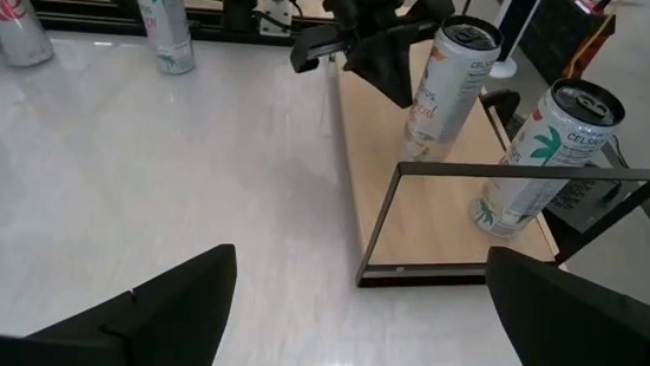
Pixel (48,176) has a depth from the camera of 44.3 cm.
The z-distance from the camera to pixel (505,102) is 58.2 cm.
Pixel (468,63) is at a depth of 34.5 cm.
The image puts pixel (137,158) at a depth of 47.5 cm.
Seen from the camera, pixel (483,95) lies at a depth of 59.2 cm.
Pixel (490,307) has a depth from the camera of 39.1 cm.
The 3D distance between pixel (505,102) and pixel (483,95) comes to 3.4 cm.
